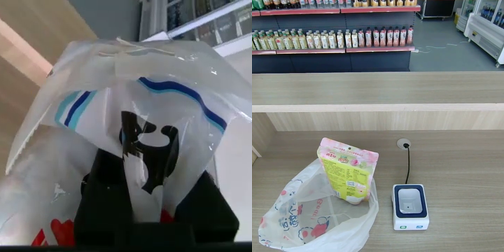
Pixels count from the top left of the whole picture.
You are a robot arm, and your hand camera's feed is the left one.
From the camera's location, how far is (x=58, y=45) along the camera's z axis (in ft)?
1.596

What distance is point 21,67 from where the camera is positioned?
0.708 meters

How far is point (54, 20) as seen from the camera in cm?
49.7

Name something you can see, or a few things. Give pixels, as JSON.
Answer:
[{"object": "clear plastic packet", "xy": [126, 105]}]

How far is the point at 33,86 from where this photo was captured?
0.760 m

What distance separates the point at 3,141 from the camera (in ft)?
2.039

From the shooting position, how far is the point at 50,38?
1.538 feet

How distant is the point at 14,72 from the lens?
70.2 cm

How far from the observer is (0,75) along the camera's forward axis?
0.659 meters
